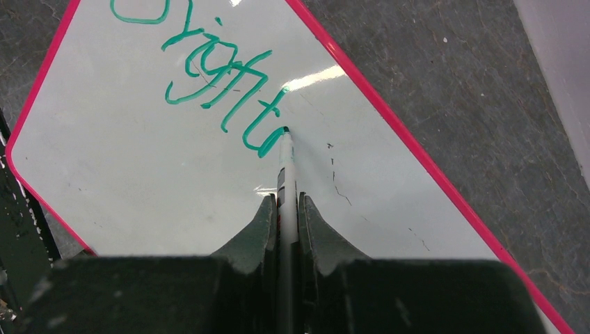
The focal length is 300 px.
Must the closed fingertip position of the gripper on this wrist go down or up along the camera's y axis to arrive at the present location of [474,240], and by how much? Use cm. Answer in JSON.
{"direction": "down", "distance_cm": 2.6}

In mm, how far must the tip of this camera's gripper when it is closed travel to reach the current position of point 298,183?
49

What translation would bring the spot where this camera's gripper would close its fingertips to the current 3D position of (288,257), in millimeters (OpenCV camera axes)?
(0, 10, -59)

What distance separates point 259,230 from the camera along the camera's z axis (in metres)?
0.094

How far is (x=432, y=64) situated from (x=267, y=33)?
0.344 meters

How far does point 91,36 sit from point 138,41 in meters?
0.039

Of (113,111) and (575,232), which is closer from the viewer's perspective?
(113,111)

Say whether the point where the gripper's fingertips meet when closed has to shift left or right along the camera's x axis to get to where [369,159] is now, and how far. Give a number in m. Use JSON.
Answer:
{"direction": "right", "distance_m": 0.046}

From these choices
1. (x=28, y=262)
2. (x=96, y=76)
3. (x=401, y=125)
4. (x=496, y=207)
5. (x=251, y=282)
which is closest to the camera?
(x=251, y=282)

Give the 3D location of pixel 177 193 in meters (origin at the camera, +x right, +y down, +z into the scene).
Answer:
(-0.090, 0.020, 0.232)

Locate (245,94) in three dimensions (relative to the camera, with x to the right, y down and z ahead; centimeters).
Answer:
(-2.9, -4.6, 18.6)

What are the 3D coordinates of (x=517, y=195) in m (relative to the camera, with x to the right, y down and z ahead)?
(0.332, 0.041, 0.443)

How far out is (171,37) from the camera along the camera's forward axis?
7.38 inches

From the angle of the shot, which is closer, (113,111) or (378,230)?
(378,230)

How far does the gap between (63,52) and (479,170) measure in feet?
1.617

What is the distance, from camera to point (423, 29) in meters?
0.431

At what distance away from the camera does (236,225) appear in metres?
0.226

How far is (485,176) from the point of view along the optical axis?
433 millimetres

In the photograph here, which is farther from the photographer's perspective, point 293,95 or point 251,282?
point 293,95

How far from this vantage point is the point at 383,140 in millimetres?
172

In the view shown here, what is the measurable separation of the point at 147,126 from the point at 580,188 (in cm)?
61.6

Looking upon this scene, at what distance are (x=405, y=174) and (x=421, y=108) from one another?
28.2cm

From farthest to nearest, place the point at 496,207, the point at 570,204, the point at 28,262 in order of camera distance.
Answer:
the point at 570,204
the point at 496,207
the point at 28,262

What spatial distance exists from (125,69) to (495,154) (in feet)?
1.569

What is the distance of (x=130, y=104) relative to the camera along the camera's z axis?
0.707 feet

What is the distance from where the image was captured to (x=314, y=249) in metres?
0.079

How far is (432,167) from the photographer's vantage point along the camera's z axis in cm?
17.1
